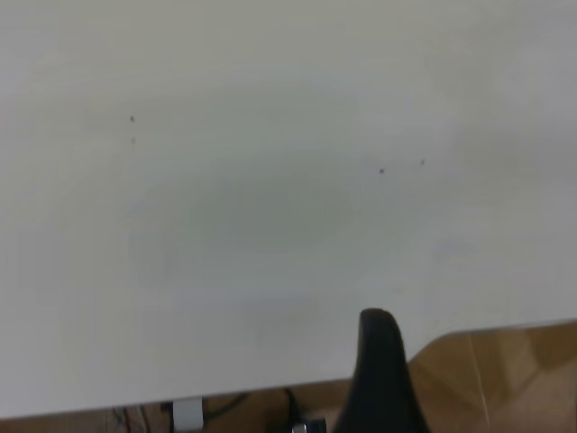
Q: Check whether the distance from the camera to the point at (155,45) is below 220 mm.
A: No
Q: What is the distance between the camera and the point at (126,225) in mm? No need to be exact. Leave out the unit.
A: 432
Q: From where the camera is, is the point at (227,107) the more distant one compared to the point at (354,327)?
A: Yes
Q: Could you work out the distance between the point at (354,327) and the point at (164,64) in mm? No need to be exact. Leave out the unit.
A: 419
Q: I want to know how far the point at (41,133) is from the camera. In mm, please. No need to be exact. Leave out the unit.
A: 458
Q: Find the depth of the point at (164,64). In mm, please. No need to be exact. Leave out the unit.
A: 481
